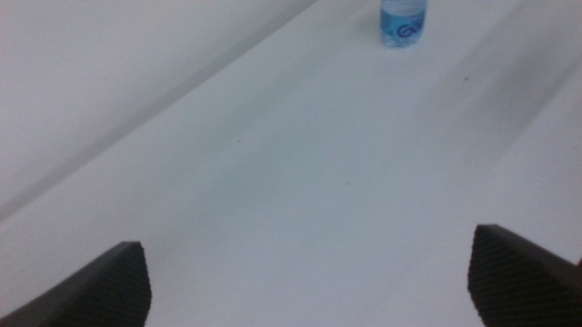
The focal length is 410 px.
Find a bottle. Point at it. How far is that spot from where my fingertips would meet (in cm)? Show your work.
Where the fingertips would meet: pixel (308, 264), depth: about 11.9 cm
Bottle: pixel (396, 31), depth: about 58.9 cm
Ahead = object depth - fingertip depth = 58.9 - 11.9 = 47.0 cm
Right of the fingertips: about 14.1 cm
Down from the fingertips: about -22.0 cm
Distance = sqrt(ahead^2 + right^2 + down^2) = sqrt(47.0^2 + 14.1^2 + (-22.0)^2) = 53.8 cm
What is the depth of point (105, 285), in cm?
9.6
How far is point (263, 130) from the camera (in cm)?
55.2
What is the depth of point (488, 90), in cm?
53.4
